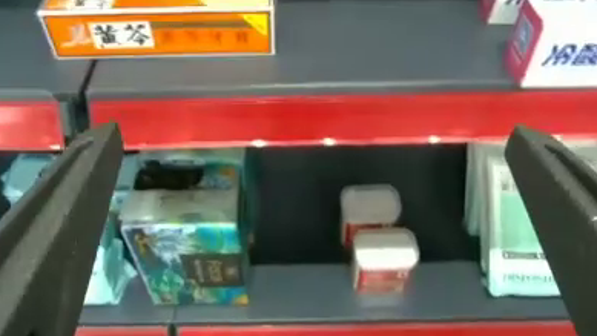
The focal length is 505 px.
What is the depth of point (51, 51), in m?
0.431
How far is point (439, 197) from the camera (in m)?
0.807
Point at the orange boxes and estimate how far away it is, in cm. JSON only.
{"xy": [158, 8], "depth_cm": 39.5}
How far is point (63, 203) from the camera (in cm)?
10.1
